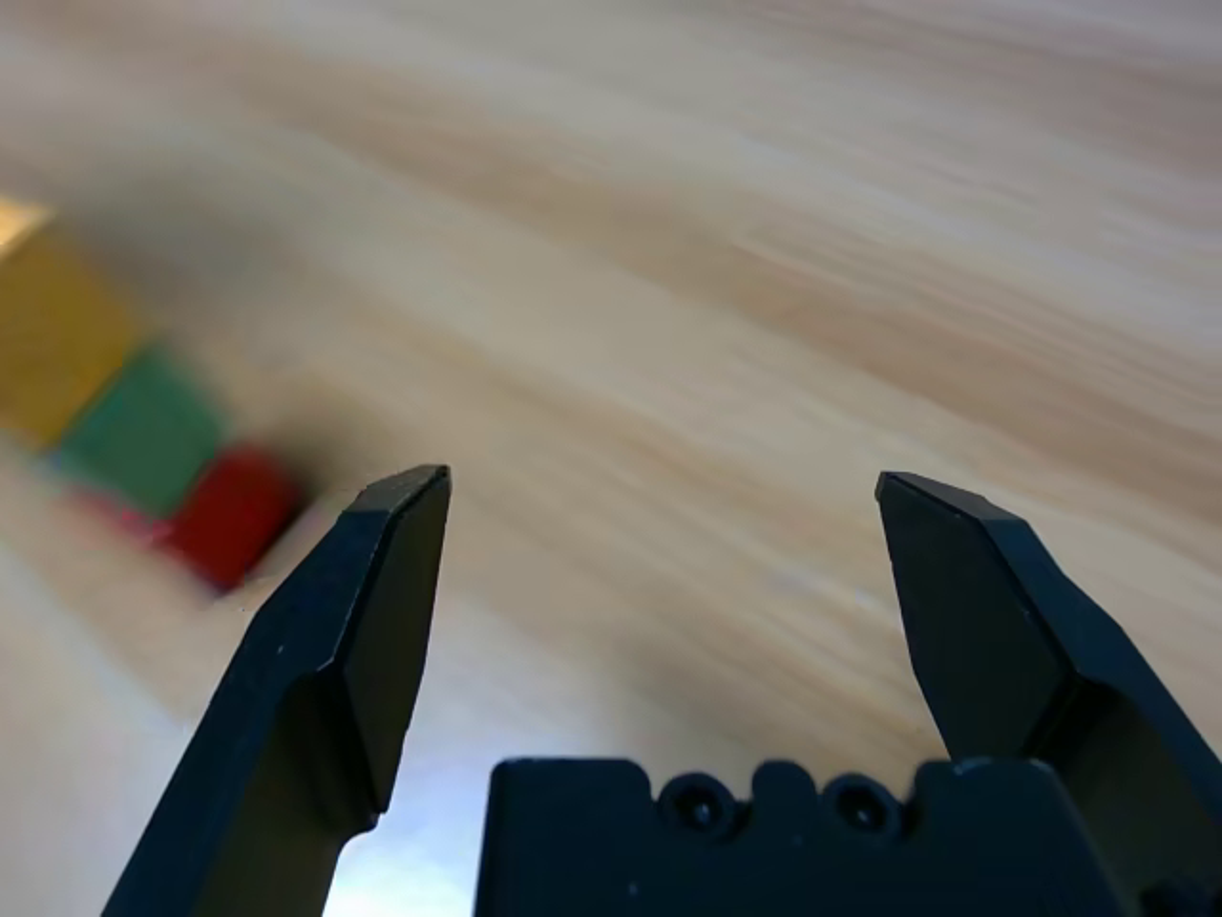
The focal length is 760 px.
Question: To pick up the red block seen at column 243, row 501, how wide is it across? Report lengths in centimetres. Round it.
Answer: ~4 centimeters.

Question: Range to the red block seen at column 243, row 501? Report lengths in centimetres. Round it.
Answer: ~23 centimeters.

